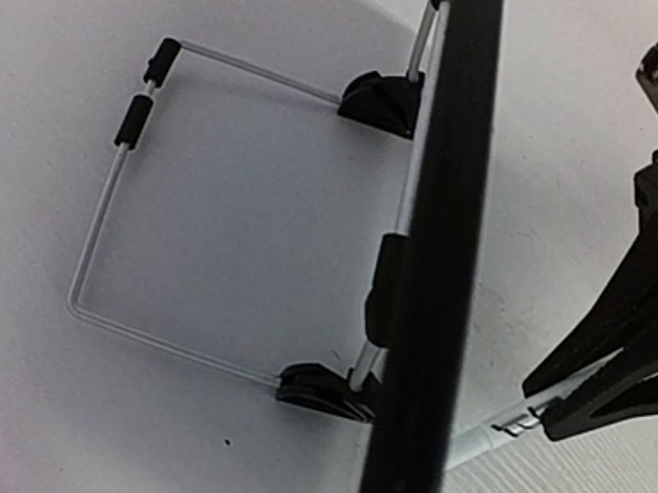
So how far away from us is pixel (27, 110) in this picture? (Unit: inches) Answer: 11 in.
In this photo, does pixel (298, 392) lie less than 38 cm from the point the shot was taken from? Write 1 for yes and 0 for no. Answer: 1
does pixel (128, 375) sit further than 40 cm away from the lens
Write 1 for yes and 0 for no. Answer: 0
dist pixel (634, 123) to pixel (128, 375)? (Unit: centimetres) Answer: 37 cm.
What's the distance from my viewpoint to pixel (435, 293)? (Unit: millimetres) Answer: 61 mm.
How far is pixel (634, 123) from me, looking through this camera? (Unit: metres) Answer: 0.40 m.
